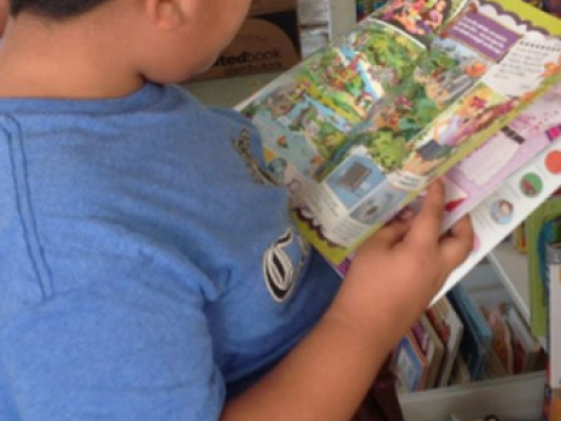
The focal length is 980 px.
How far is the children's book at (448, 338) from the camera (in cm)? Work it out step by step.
Opposite edges: (436, 302), (448, 384)
Actual size ≈ 16.5 cm
Size in pixels = √((448 − 436)² + (384 − 302)²) = 83 px
Depth = focal length × actual size / size in pixels = 980 × 16.5 / 83 = 194.8 cm
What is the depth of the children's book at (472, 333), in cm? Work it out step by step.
Opposite edges: (460, 285), (480, 379)
Actual size ≈ 19.1 cm
Size in pixels = √((480 − 460)² + (379 − 285)²) = 96 px
Depth = focal length × actual size / size in pixels = 980 × 19.1 / 96 = 195.0 cm
